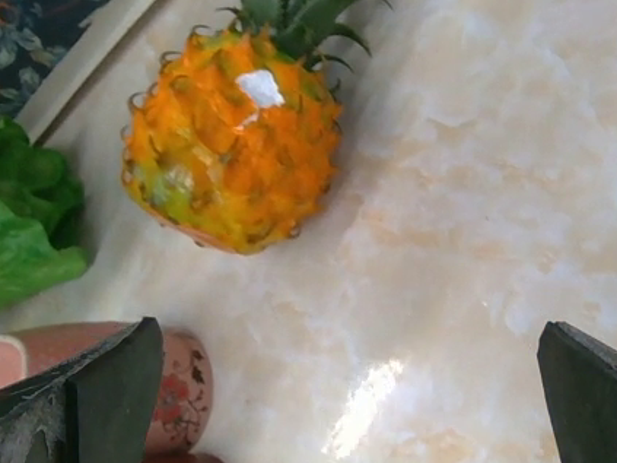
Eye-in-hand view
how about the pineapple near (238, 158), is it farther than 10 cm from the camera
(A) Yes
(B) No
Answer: (A) Yes
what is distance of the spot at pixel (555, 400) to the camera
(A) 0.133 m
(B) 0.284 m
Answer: (A) 0.133 m
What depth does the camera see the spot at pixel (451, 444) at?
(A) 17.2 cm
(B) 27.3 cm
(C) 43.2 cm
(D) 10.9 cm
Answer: (B) 27.3 cm
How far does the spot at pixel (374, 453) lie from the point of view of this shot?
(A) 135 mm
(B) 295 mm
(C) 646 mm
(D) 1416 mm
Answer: (B) 295 mm
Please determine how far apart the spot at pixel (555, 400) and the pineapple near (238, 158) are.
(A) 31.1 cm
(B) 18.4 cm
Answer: (B) 18.4 cm
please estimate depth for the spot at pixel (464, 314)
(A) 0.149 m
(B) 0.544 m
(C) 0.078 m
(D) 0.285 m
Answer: (D) 0.285 m
